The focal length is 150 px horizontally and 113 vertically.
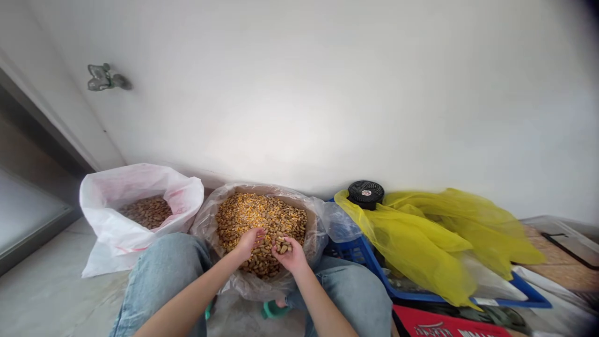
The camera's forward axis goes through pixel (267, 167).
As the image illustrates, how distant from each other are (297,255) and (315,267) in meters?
0.236

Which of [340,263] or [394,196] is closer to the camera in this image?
[340,263]

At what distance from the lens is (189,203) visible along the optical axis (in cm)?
60.8

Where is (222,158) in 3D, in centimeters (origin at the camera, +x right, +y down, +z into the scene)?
(-21.4, -5.7, 70.5)

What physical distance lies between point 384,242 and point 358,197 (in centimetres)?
22.9

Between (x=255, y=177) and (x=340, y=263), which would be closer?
(x=340, y=263)

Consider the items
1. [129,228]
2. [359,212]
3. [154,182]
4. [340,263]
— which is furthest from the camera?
[154,182]

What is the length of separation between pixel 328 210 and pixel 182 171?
0.737 metres

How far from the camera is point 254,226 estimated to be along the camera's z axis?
0.605 m

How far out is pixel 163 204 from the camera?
761mm

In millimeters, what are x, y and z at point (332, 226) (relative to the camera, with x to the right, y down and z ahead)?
(262, 320, 593)

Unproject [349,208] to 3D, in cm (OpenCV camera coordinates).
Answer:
(33.6, 22.3, 60.5)

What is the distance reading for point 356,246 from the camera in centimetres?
56.4

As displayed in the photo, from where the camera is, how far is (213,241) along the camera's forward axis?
18.73 inches

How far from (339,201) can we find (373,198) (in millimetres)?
177

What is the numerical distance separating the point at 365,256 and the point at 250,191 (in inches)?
21.52

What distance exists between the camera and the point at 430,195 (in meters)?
0.679

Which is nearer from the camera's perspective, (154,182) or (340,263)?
(340,263)

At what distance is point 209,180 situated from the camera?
78.6 cm

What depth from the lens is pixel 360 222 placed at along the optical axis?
54.3 cm

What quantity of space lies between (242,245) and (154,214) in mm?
596

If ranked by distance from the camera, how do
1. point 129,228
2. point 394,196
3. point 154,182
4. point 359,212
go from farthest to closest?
point 394,196, point 154,182, point 359,212, point 129,228

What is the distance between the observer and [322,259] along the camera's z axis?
55.8 cm
